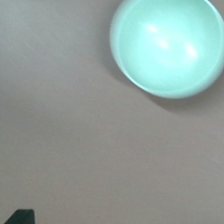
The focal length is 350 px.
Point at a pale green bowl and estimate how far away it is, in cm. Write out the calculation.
Pixel: (170, 39)
Edges: (130, 80), (208, 1)
Size in the image = √((208 - 130)² + (80 - 1)²) = 111 px
Real size ≈ 13.6 cm
Distance from the camera = focal length · real size / size in the image = 350 · 13.6 / 111 = 42.9 cm
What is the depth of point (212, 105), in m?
0.46
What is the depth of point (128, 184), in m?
0.45
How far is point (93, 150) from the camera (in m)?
0.46
